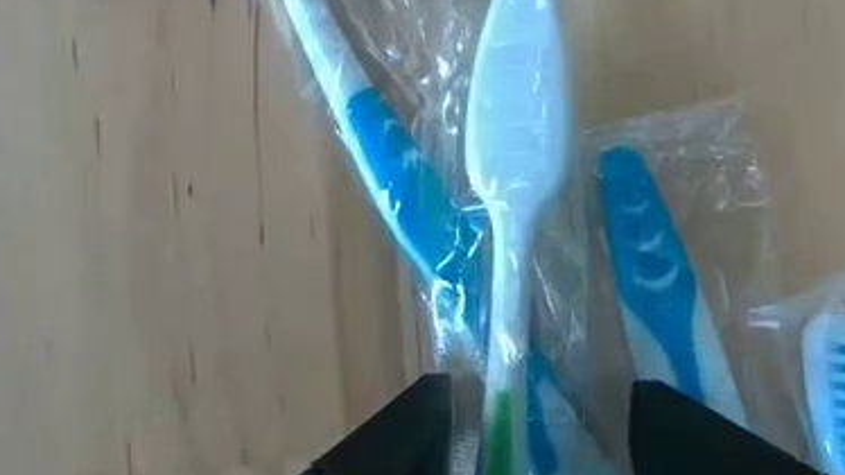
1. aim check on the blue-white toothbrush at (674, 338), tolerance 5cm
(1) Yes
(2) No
1
